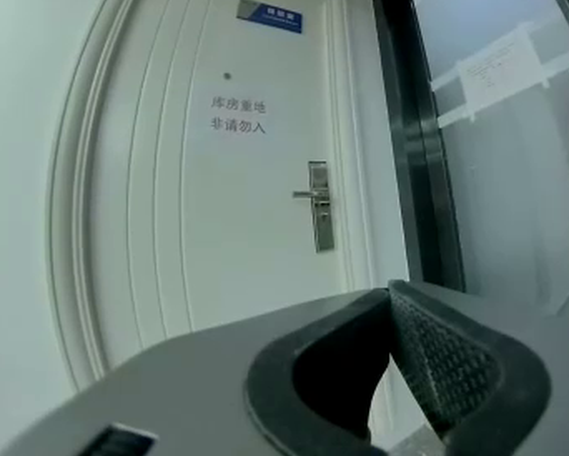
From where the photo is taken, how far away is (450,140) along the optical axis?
2.727 feet

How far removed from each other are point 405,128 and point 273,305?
88.8 centimetres

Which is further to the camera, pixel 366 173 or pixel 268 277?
pixel 366 173

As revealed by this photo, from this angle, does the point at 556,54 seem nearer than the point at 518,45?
Yes

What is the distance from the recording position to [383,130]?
3.284 feet

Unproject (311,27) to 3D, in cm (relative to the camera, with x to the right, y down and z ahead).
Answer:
(5.6, -91.5, 94.6)

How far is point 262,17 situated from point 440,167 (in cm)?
103.2

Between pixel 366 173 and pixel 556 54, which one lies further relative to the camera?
pixel 366 173

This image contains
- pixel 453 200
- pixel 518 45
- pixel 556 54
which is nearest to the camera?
pixel 556 54

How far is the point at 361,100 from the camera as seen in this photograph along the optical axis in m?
0.973

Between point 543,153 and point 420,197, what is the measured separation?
53.2 centimetres

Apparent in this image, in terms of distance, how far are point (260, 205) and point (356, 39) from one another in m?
0.936

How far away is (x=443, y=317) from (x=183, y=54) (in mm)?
1071

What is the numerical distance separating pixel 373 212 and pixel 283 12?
0.991 m

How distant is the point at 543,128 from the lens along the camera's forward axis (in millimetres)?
446

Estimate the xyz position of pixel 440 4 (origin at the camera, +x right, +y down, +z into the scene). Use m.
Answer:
(0.647, -1.053, 0.709)

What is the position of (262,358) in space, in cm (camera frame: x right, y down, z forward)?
(-0.8, 3.7, 7.4)

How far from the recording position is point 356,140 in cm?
93.1

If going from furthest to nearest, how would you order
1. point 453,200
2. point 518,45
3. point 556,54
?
point 453,200 > point 518,45 > point 556,54

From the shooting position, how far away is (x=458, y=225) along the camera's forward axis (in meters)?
0.859

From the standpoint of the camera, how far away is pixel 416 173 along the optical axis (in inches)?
37.48

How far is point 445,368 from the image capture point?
0.071 metres

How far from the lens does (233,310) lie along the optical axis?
0.851m
